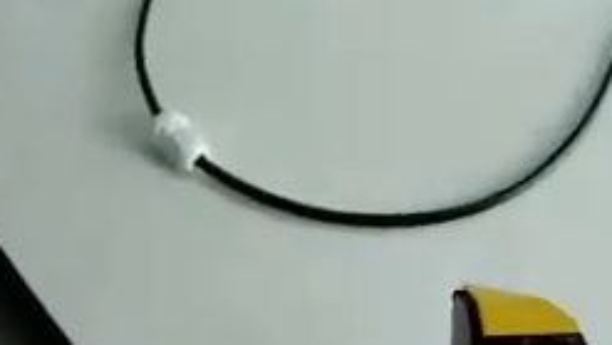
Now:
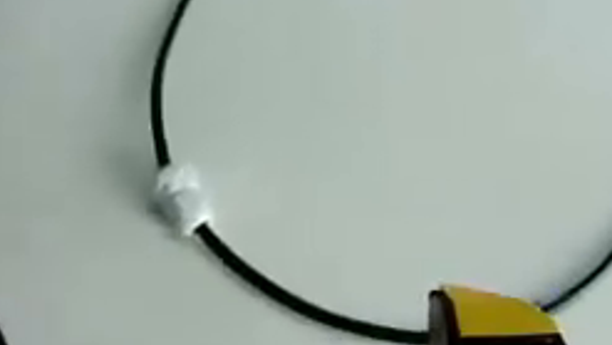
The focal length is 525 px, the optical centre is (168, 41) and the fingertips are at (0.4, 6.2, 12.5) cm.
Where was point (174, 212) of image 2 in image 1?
[173, 151]
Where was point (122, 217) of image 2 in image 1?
[125, 164]
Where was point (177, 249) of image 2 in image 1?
[180, 183]
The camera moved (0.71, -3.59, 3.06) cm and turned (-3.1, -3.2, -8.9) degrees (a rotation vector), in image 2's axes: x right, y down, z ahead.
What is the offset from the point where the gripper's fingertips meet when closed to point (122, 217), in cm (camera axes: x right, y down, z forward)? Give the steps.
Match in image 1: (125, 164)
Lens distortion: small
Corrected for the turn = (125, 164) rotated by (3.1, 3.2, 8.9) degrees = (139, 128)
Disparity in y = 128 - 217 = -89 px
Pixels from centre = 128 - 41 = 87 px
Depth = (focal length * move down - pixels from centre * move ahead) / disparity = (525 * (-3.59) - 87 * 3.06) / (-89) = (-1884.75 - 266.22) / (-89) = -2150.97 / (-89) = 24.2 cm
Right of the camera: about -2.2 cm
Down from the camera: about 8.5 cm
From the fingertips = (right, down, depth) - fingertips = (-2.2, 8.5, 24.2) - (0.4, 6.2, 12.5) = (-2.6, 2.3, 11.7) cm
Between the fingers? no
